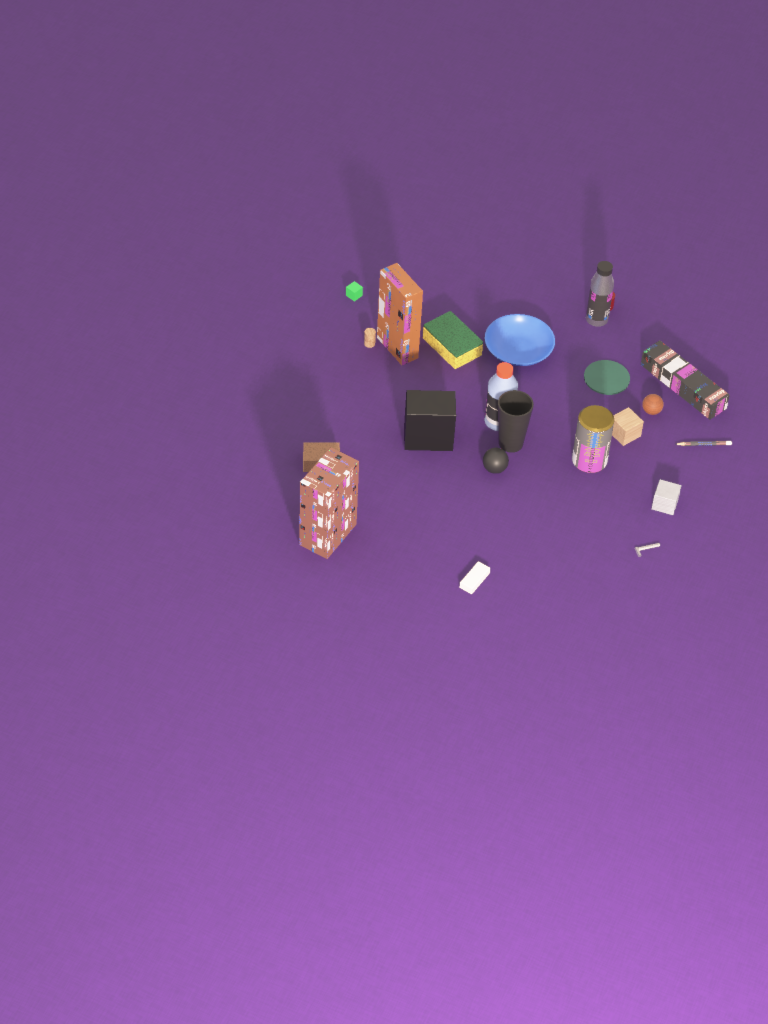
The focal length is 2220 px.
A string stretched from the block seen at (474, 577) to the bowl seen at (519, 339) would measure two feet.
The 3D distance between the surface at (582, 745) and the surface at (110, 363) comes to four feet.
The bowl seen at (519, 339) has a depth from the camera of fourteen feet.
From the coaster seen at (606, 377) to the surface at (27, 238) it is four feet.
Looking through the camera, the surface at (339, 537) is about thirteen feet away.
